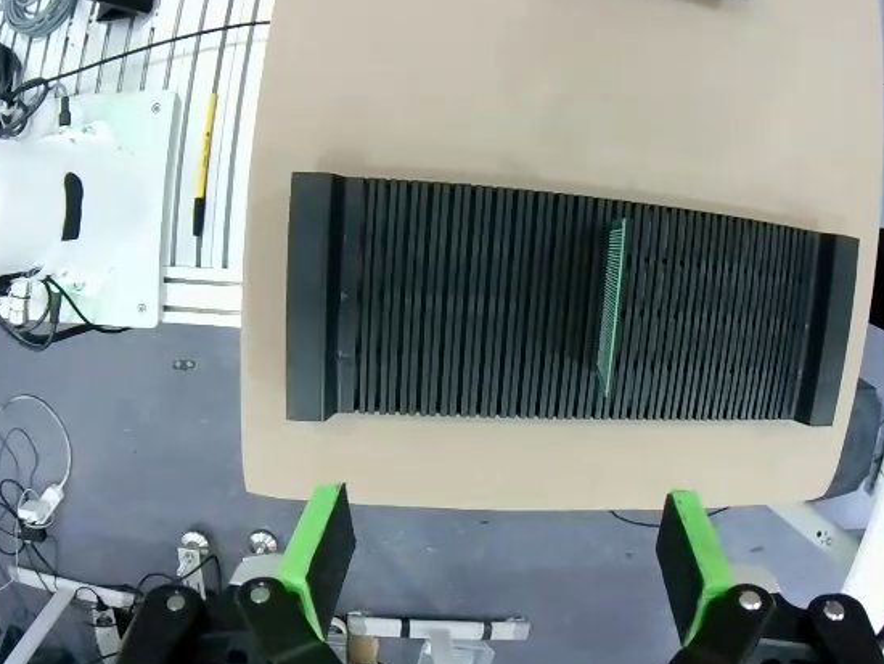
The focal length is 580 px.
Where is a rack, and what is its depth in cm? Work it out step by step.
Location: (466, 301)
Opposite edges: (568, 419), (573, 195)
Apparent span = sqrt((573 - 568)**2 + (419 - 195)**2) = 224 px
Actual span ~ 17.8 cm
Depth = focal length * actual span / apparent span = 580 * 17.8 / 224 = 46.1 cm
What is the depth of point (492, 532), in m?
1.48
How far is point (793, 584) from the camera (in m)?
1.73
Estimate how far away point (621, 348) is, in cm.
46.0
